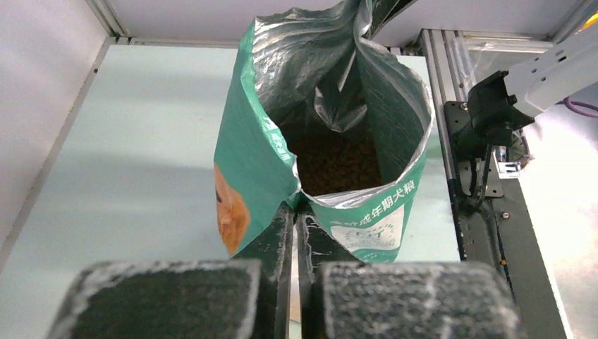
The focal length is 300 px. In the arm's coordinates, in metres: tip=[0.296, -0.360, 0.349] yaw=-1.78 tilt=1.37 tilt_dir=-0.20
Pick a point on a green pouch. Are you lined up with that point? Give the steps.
Green pouch: pixel (324, 56)
Spot straight below the gripper: (296, 206)
Error right in the image ≈ 0.019 m
Error up in the image ≈ 0.118 m
Image right, in the arm's axes = (cos(yaw), sin(yaw)) = (cos(-1.78), sin(-1.78)) = (-0.208, -0.978)
Image up, in the arm's axes = (-sin(yaw), cos(yaw)) = (0.978, -0.208)
Move = error right * image right + error up * image up = 0.019 * (-0.208, -0.978) + 0.118 * (0.978, -0.208) = (0.111, -0.043) m
New position = tip + move = (0.296, -0.360) + (0.111, -0.043) = (0.407, -0.403) m
Distance to move = sqrt(0.111^2 + (-0.043)^2) = 0.119 m
Lined up (within 0.02 m)? 0.119 >= 0.02, so no
